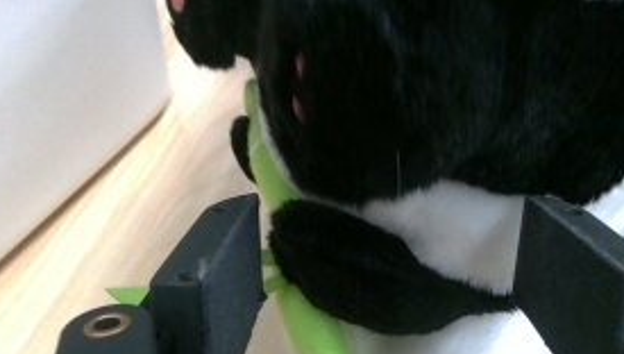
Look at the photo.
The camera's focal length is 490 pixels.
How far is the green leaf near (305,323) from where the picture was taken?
Around 14.8 centimeters.
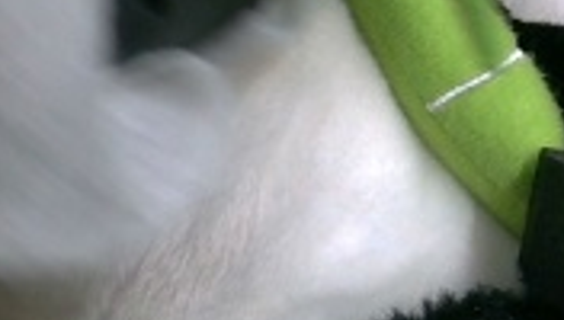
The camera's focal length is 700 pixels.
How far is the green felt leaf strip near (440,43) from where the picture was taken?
Around 9.5 centimeters.
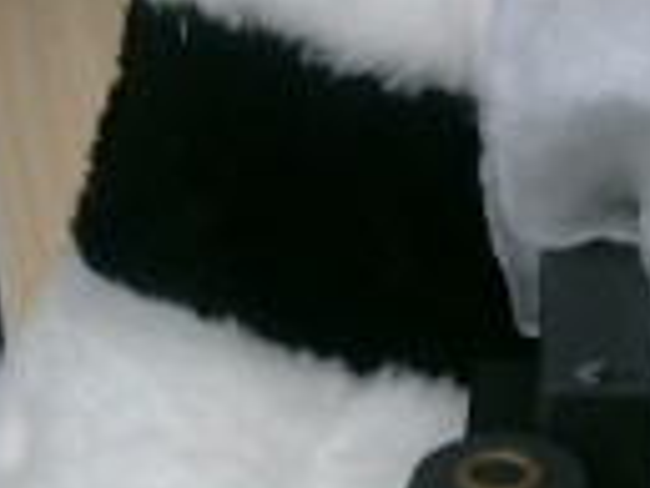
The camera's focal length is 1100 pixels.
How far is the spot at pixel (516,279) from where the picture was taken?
Around 10.8 centimeters.
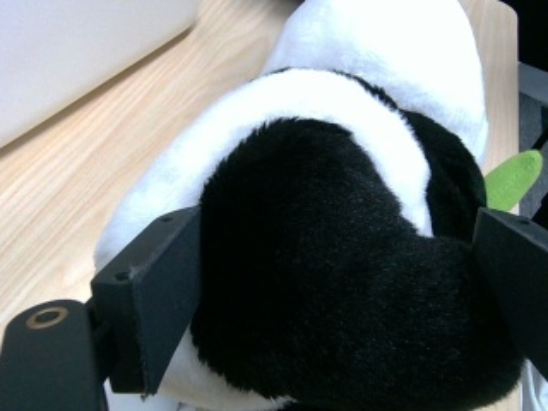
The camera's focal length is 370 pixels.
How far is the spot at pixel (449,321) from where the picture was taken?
Around 7.2 centimeters.
